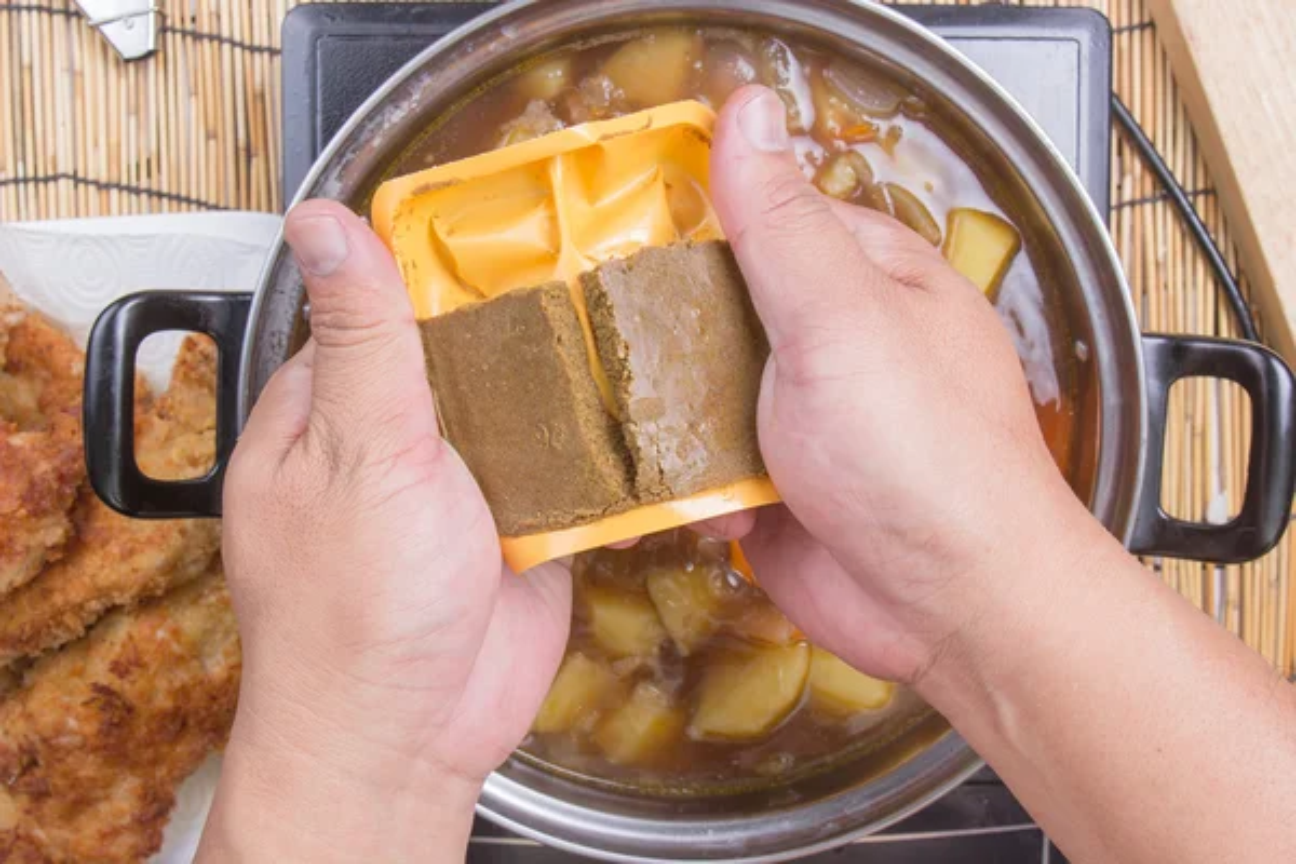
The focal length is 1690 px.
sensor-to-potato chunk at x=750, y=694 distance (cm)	53.0
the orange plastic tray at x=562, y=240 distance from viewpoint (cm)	45.3
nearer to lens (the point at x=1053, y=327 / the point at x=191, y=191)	point at x=1053, y=327
